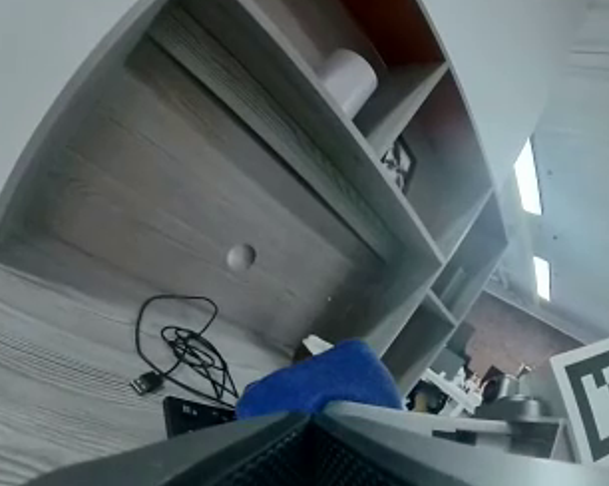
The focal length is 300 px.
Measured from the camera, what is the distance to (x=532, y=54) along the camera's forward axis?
0.829 meters

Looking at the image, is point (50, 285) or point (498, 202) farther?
point (498, 202)

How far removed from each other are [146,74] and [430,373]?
2.953m

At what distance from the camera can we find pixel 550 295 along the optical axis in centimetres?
387.1

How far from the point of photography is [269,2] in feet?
1.234

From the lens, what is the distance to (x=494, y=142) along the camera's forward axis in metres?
0.837

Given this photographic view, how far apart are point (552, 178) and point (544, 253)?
1.469m

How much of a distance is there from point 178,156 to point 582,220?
361.6cm

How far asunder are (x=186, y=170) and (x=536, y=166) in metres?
2.520

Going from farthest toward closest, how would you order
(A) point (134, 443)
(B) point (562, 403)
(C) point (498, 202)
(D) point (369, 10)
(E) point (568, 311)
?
(E) point (568, 311) > (C) point (498, 202) > (D) point (369, 10) > (A) point (134, 443) > (B) point (562, 403)

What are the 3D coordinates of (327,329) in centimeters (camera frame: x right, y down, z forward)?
(5.3, 20.1, 67.3)

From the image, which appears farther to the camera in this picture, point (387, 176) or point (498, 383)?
point (387, 176)

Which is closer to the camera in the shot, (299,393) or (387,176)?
(299,393)

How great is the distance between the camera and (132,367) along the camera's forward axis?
234mm

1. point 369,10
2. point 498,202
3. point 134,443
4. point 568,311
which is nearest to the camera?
point 134,443

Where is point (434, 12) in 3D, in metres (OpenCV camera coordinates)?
(0.291, -0.530, 0.568)

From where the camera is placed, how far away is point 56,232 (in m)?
0.333

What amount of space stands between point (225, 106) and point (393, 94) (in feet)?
0.847

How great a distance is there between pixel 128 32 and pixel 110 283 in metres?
0.282

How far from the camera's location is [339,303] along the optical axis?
0.663 m

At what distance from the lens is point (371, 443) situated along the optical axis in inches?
3.10

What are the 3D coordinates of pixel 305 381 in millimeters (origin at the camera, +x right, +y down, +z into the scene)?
(0, 86, 174)

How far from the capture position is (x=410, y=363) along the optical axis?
2.491 ft
